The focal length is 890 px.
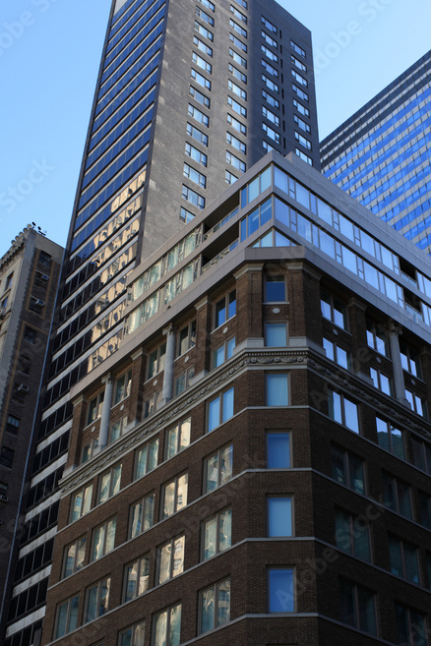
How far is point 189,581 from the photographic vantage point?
3748 cm

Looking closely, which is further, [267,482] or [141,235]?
[141,235]

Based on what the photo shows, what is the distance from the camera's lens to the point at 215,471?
3994cm

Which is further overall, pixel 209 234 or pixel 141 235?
pixel 141 235

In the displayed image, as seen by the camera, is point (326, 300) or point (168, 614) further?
point (326, 300)

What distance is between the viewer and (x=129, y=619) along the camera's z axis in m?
40.2

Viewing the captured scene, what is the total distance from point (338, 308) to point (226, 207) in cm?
951

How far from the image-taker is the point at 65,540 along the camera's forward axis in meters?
49.5

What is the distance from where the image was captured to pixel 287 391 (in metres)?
40.5

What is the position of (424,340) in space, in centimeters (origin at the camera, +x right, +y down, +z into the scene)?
(1176, 99, 4995)

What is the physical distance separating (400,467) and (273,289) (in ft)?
35.4

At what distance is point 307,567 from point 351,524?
4.41 m

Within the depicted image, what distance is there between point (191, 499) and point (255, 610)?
7936 millimetres

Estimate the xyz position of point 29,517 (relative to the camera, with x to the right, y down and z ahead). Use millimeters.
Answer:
(-14407, 15044, 68784)

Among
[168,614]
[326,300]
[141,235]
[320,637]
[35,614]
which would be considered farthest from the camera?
[141,235]

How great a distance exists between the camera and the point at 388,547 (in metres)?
38.8

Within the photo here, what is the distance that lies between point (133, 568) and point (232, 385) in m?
10.0

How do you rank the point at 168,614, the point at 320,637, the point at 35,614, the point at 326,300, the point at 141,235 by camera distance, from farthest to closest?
the point at 141,235 → the point at 35,614 → the point at 326,300 → the point at 168,614 → the point at 320,637

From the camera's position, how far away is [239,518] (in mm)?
36415

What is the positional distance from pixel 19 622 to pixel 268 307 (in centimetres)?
3233

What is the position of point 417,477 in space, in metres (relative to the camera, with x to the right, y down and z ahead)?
(9.97, 7.60, 43.37)

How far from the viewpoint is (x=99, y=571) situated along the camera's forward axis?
44.5 m

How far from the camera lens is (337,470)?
39.0 meters
